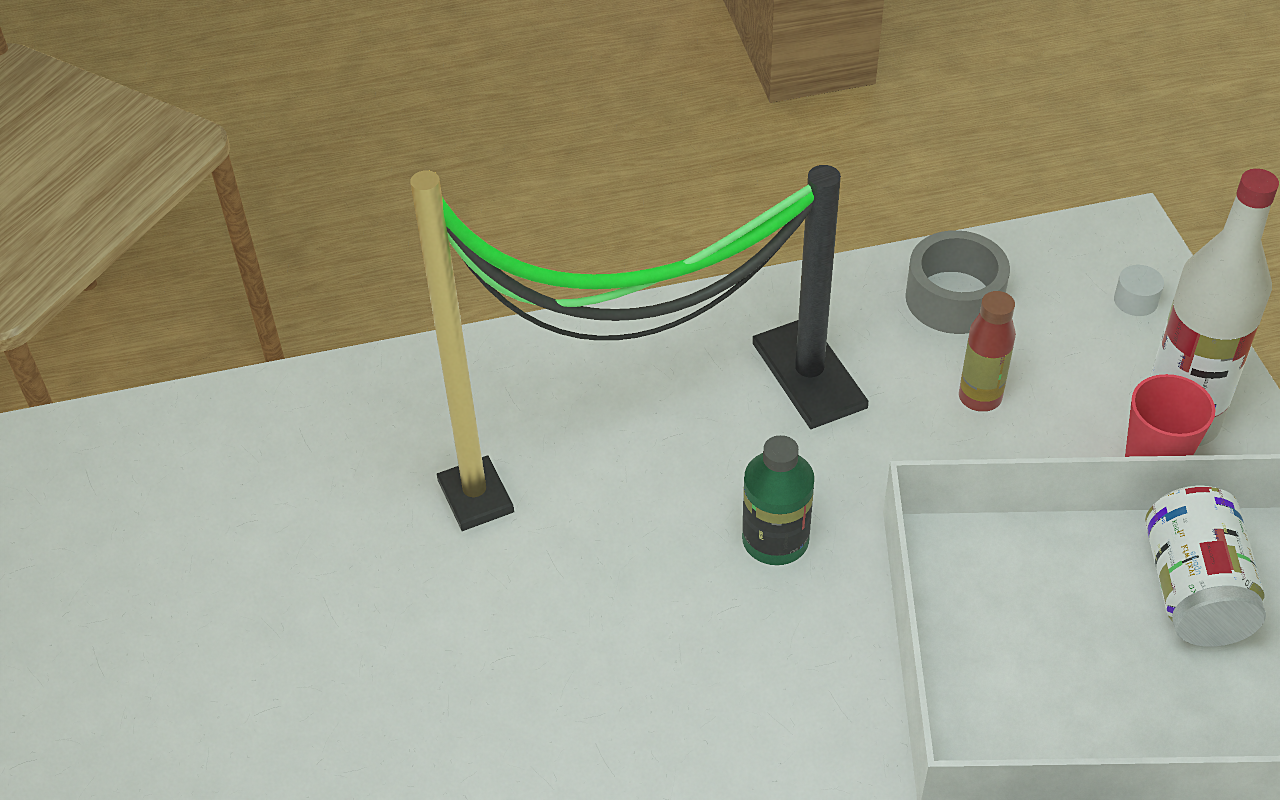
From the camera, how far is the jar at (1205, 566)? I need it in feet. about 4.7 ft
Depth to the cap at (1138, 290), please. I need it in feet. about 5.6 ft
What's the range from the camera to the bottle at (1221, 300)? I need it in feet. about 4.8 ft
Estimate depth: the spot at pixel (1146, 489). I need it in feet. about 5.0 ft
